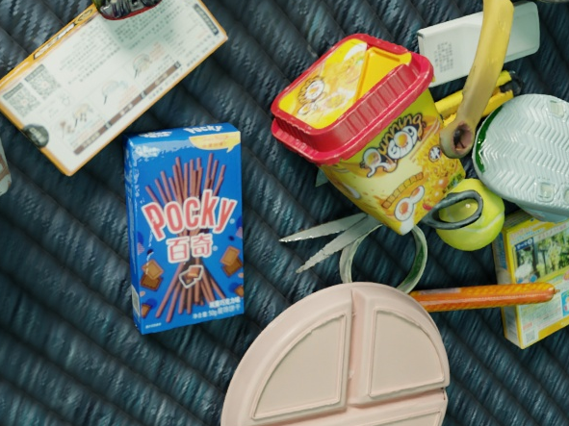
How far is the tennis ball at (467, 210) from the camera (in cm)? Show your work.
Edge pixels: (470, 178), (470, 251)
Actual size across the view ≈ 6.6 cm
Size in the image = 251 - 178 = 73 px
Focal length ≈ 880 px
Depth = focal length × actual size / size in the image = 880 × 6.6 / 73 = 79.6 cm
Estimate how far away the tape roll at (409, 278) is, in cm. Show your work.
Edge pixels: (339, 258), (427, 258)
Actual size across the view ≈ 8.0 cm
Size in the image = 427 - 339 = 88 px
Depth = focal length × actual size / size in the image = 880 × 8.0 / 88 = 80.0 cm
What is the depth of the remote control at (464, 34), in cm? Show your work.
Edge pixels: (418, 52), (538, 13)
Actual size across the view ≈ 11.0 cm
Size in the image = √((538 - 418)² + (52 - 13)²) = 126 px
Depth = focal length × actual size / size in the image = 880 × 11.0 / 126 = 76.8 cm
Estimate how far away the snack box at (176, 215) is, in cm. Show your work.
Edge pixels: (179, 128), (192, 324)
Actual size across the view ≈ 15.2 cm
Size in the image = √((192 - 179)² + (324 - 128)²) = 196 px
Depth = focal length × actual size / size in the image = 880 × 15.2 / 196 = 68.2 cm
